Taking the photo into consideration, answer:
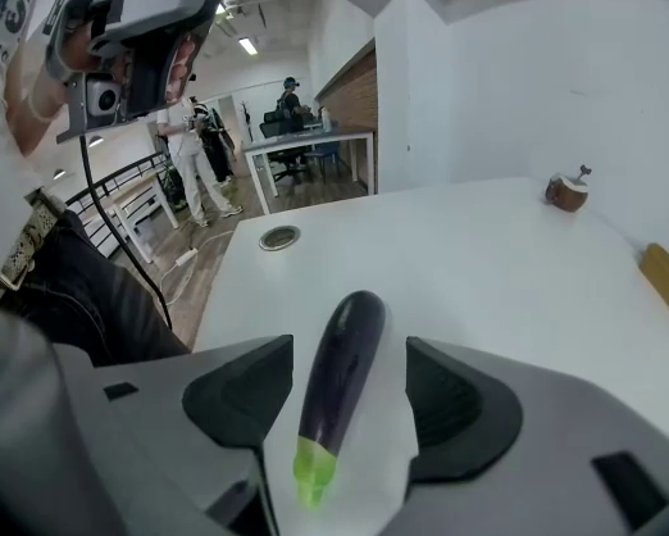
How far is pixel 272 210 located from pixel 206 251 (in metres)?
0.922

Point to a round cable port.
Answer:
(278, 239)

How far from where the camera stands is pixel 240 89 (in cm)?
366.1

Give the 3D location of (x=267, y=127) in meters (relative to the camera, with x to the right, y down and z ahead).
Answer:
(-1.243, -2.441, 2.815)

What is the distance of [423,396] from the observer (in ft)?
0.239

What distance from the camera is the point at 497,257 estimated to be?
21.9 centimetres

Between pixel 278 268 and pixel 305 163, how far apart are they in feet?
12.051

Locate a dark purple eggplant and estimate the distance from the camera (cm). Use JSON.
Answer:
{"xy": [344, 372], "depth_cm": 12.3}

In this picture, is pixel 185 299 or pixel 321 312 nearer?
pixel 321 312

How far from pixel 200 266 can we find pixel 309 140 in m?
1.548

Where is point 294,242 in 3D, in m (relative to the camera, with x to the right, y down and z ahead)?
(-0.064, -0.039, 0.302)

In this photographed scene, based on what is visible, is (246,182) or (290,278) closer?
(290,278)

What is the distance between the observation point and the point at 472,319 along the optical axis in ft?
0.553

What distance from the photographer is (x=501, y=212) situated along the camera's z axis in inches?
11.53

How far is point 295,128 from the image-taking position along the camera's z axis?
2901 mm

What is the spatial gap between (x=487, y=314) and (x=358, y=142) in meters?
2.686

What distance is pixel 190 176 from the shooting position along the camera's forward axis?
1.841 m

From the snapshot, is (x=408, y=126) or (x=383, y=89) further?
(x=383, y=89)

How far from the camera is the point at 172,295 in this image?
54.10 inches
